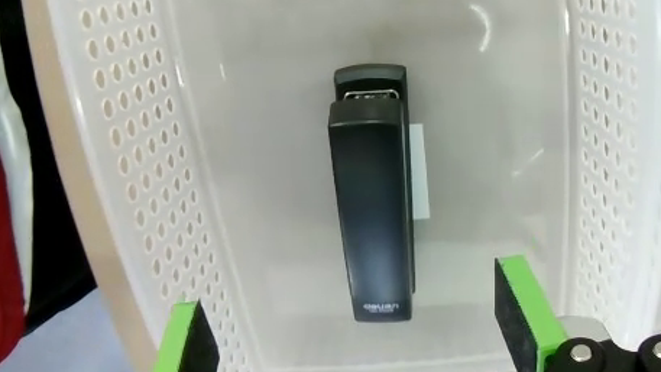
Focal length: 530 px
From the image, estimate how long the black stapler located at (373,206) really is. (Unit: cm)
11.8
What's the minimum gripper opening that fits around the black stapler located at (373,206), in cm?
2.9
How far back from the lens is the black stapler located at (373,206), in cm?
20.5
